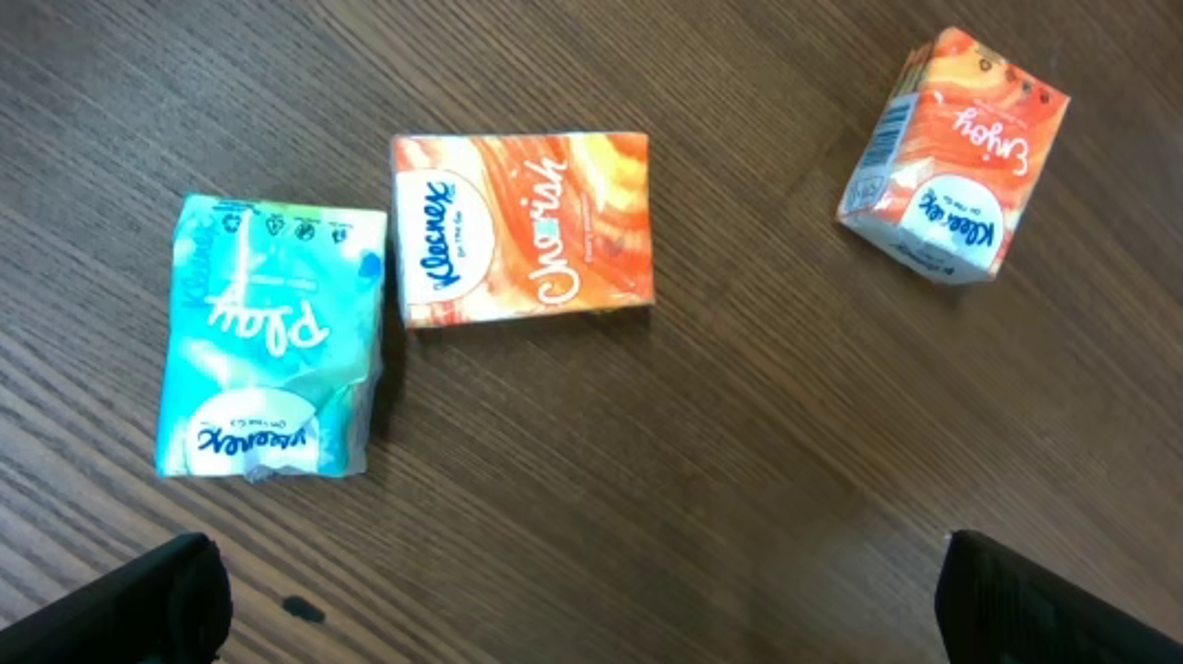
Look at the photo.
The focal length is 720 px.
> What is the distance between the camera and the teal pack located at column 278, row 262?
0.174 m
> How much jaw opening does the small orange carton located at column 946, row 174 require?
0.056 m
> How wide is the orange pack located at column 522, row 205, for grasping purposes?
0.049 m
